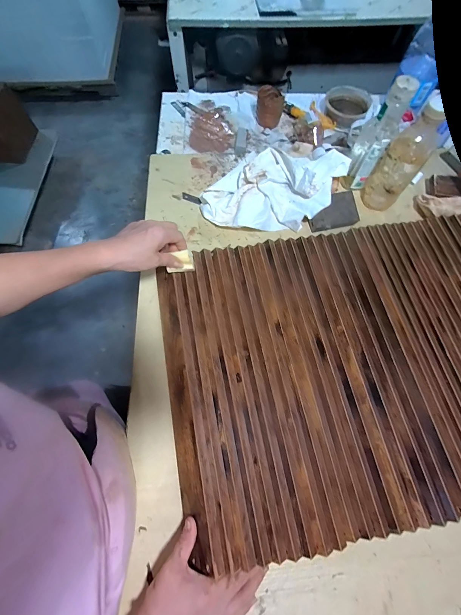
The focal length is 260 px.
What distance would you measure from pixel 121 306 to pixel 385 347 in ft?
4.412

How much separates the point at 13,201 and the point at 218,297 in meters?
2.134

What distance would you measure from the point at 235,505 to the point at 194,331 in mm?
249

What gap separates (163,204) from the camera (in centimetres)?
59.6

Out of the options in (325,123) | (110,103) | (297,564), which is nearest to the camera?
(297,564)

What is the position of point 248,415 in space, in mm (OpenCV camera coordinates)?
(26, 163, 389)

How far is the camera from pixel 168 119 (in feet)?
2.342

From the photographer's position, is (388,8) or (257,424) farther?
(388,8)

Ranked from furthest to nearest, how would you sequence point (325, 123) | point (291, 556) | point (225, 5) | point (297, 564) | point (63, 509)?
1. point (225, 5)
2. point (325, 123)
3. point (297, 564)
4. point (291, 556)
5. point (63, 509)

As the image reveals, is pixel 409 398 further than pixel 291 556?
Yes

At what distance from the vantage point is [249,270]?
47.2 centimetres

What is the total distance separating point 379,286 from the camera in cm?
45.9

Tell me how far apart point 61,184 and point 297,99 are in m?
1.778

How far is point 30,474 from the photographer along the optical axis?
20.2 centimetres

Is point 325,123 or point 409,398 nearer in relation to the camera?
point 409,398

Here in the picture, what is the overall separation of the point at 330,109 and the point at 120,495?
3.222 feet

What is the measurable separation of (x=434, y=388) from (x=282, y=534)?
306 millimetres

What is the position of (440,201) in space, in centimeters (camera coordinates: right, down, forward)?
(45.8, -23.1, 56.1)

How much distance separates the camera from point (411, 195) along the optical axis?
2.007 ft

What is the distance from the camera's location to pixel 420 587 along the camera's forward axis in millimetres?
365

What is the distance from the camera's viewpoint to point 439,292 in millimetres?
456

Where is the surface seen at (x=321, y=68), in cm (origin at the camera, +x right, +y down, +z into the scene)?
(49.7, -130.3, 140.6)

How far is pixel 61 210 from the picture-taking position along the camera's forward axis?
1.873 meters
